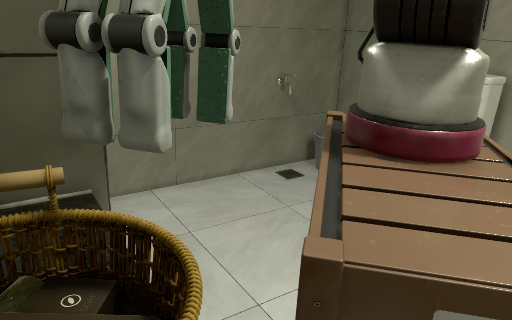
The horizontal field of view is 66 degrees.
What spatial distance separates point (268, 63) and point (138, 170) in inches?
42.44

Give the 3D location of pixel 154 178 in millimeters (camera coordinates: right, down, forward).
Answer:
(-617, 112, 2416)

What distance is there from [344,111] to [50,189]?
2880mm

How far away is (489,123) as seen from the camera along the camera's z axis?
2.070 meters

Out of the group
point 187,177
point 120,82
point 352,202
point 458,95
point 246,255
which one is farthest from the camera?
point 187,177

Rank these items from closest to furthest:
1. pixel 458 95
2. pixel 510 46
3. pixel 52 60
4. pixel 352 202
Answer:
1. pixel 352 202
2. pixel 52 60
3. pixel 458 95
4. pixel 510 46

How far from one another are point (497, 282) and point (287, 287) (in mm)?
1409

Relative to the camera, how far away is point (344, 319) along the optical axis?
0.953ft

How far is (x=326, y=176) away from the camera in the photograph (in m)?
0.439

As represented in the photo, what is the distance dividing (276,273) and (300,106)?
1497 millimetres

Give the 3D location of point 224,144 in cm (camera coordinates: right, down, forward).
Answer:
(-20.8, -10.2, 262.1)

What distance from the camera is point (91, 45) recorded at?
0.541ft

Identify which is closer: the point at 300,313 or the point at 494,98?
the point at 300,313

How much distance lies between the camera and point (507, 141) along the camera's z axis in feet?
6.837

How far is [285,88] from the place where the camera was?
275.8 centimetres

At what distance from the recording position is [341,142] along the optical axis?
0.584m

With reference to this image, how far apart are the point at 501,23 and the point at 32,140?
228.2cm

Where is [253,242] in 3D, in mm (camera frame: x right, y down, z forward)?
(-12, 397, 1913)

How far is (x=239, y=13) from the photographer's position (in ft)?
7.853

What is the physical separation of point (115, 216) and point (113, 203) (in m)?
2.067

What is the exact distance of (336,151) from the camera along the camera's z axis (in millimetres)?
542

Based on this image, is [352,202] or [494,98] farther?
[494,98]

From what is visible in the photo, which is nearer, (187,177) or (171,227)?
(171,227)
